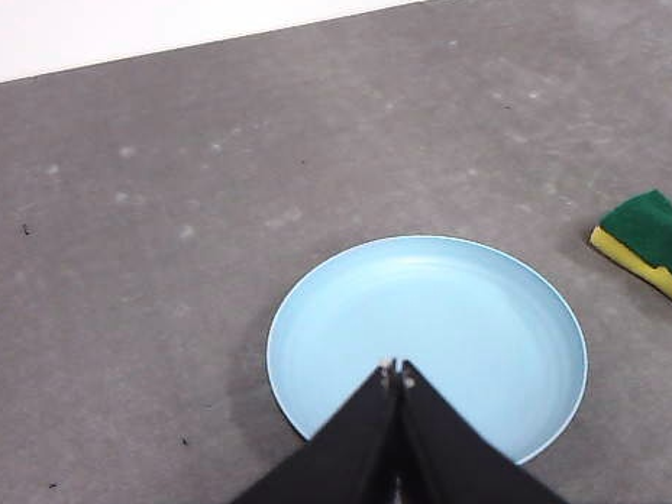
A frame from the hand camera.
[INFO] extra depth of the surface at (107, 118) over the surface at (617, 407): 0.291 m
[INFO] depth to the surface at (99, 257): 0.529 m
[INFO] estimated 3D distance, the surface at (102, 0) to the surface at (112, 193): 0.266 m
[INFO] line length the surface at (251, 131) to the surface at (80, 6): 0.246 m
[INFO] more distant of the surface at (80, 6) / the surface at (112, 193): the surface at (80, 6)
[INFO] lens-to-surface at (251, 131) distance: 0.653 m
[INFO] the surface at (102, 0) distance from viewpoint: 0.731 m
